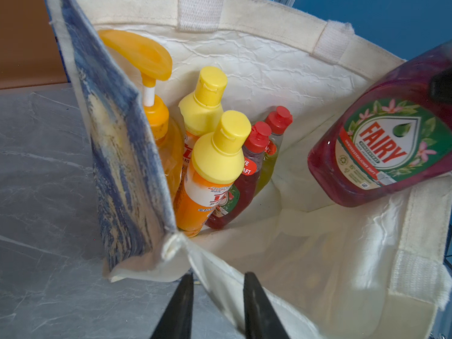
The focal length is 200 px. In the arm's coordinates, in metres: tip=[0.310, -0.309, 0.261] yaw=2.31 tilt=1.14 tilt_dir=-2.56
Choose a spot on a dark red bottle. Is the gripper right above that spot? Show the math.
Dark red bottle: pixel (393, 140)
Going straight down, the gripper lands at: (221, 284)
Error right in the image ≈ 0.149 m
Error up in the image ≈ 0.109 m
Image right, in the arm's axes = (cos(yaw), sin(yaw)) = (cos(2.31), sin(2.31)) = (-0.674, 0.739)
Image up, in the arm's axes = (-sin(yaw), cos(yaw)) = (-0.739, -0.674)
Move = error right × image right + error up × image up = 0.149 × (-0.674, 0.739) + 0.109 × (-0.739, -0.674) = (-0.181, 0.037) m
Goal = tip + move = (0.310, -0.309) + (-0.181, 0.037) = (0.129, -0.272) m
Length of the move = √((-0.181)² + 0.037²) = 0.185 m
Lined up (within 0.02 m)? 0.185 ≥ 0.02, so no
